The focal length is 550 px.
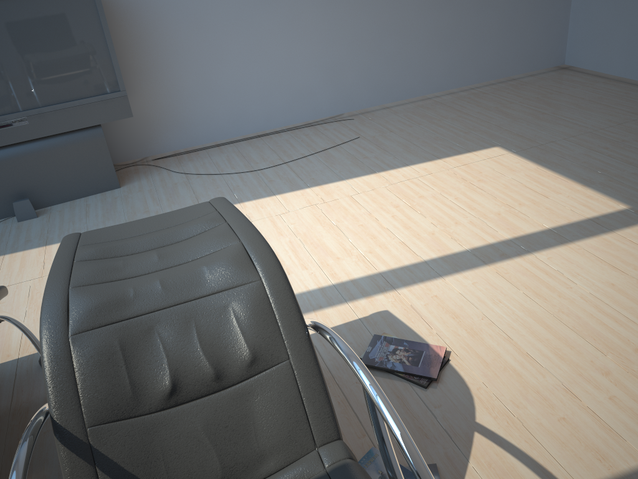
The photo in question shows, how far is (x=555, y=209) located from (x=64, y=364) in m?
2.74

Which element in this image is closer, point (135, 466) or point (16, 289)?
point (135, 466)

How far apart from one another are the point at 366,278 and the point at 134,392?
1.54 meters

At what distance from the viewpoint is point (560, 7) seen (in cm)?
552

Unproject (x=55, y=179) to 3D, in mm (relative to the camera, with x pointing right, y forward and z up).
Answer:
(-1919, 4017, 433)

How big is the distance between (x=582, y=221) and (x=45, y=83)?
3547 millimetres

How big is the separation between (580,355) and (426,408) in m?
0.68

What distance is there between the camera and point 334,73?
497cm

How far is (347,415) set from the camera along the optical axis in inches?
80.2

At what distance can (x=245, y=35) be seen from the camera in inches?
179

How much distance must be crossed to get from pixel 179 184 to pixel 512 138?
2575mm

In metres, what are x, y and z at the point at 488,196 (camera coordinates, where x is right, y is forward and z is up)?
(1.06, 3.45, 0.27)

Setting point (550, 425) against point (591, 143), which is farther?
point (591, 143)

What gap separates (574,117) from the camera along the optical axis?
4.52m

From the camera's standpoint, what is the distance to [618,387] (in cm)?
202

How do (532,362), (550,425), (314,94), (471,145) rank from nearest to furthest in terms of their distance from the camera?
1. (550,425)
2. (532,362)
3. (471,145)
4. (314,94)

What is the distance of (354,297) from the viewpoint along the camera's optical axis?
2.68 meters

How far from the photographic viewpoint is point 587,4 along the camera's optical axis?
17.6ft

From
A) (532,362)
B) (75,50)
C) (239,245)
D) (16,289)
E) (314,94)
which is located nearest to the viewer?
(239,245)

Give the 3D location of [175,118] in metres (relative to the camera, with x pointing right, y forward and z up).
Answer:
(-1.20, 4.63, 1.02)

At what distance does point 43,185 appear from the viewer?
3.99 m

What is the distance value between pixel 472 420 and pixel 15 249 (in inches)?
117

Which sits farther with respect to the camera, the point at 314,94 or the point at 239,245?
the point at 314,94
